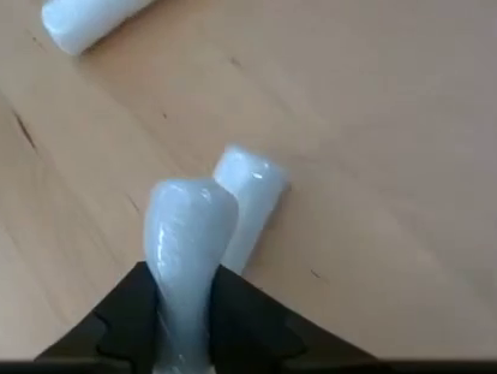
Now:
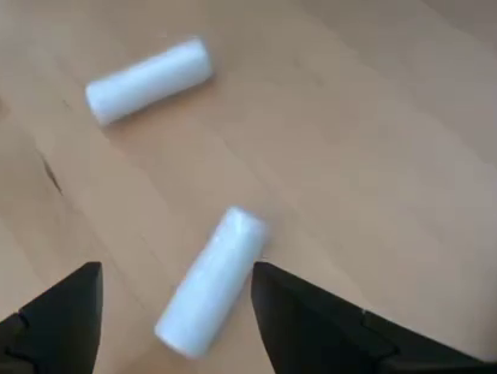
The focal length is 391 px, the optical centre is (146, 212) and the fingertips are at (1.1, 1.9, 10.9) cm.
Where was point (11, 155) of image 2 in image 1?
out of view
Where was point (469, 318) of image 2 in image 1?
out of view
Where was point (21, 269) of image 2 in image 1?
out of view
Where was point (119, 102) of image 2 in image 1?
[84, 22]
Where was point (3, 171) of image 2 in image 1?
out of view
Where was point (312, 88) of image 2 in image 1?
out of view
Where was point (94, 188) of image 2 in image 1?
[69, 137]
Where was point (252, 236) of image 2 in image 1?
[260, 184]
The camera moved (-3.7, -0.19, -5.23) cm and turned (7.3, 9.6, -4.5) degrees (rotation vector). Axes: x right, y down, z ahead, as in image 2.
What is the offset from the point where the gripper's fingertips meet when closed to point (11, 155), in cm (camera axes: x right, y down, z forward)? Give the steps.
Same point in image 1: out of view, so can't triangulate
Depth ≈ 26.6 cm
Right of the camera = (x − centre x) × depth / focal length = (11 − 146) × 26.6 / 391 = -9.2 cm
Down from the camera = (y − centre y) × depth / focal length = (155 − 212) × 26.6 / 391 = -3.9 cm
From the fingertips = (right, down, depth) − fingertips = (-9.2, -3.9, 26.6) − (1.1, 1.9, 10.9) = (-10.3, -5.8, 15.7) cm
Between the fingers? no
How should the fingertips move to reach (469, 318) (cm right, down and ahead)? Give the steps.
Same point in image 1: out of view, so can't triangulate
Depth ≈ 18.2 cm
Right of the camera ≈ 15.3 cm
Down from the camera ≈ 5.0 cm
From the fingertips = (right, down, depth) − fingertips = (15.3, 5.0, 18.2) − (1.1, 1.9, 10.9) = (14.2, 3.1, 7.3) cm
Between the fingers? no
